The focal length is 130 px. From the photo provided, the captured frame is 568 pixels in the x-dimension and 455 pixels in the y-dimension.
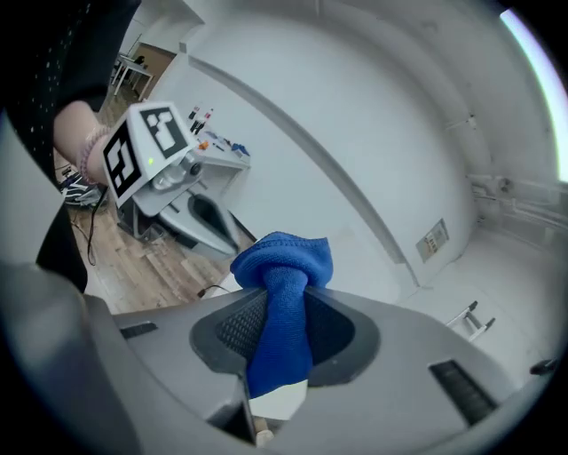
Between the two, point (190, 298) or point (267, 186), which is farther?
point (267, 186)

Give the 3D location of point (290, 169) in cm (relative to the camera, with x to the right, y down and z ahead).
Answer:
(5.9, -64.5, 155.9)

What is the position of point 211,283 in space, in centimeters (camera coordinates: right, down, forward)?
(-65.9, 53.7, 104.6)

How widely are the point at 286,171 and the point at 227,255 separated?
157.5 centimetres

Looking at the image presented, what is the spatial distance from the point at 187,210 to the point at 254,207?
1677 mm

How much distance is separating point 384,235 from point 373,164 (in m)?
0.923

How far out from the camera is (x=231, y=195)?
5.838 ft

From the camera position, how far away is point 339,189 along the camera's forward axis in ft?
4.961

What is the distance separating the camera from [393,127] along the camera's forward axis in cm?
107.3

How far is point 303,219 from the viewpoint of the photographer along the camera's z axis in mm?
1678

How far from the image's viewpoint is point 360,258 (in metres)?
1.659

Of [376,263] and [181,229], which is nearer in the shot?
[181,229]

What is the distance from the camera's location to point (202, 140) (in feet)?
3.286

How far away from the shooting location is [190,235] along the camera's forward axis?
0.384ft

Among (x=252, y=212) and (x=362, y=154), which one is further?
(x=252, y=212)

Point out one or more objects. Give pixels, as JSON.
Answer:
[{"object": "blue cloth", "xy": [283, 307]}]

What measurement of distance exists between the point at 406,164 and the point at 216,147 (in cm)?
206.0

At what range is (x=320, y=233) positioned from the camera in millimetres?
1679
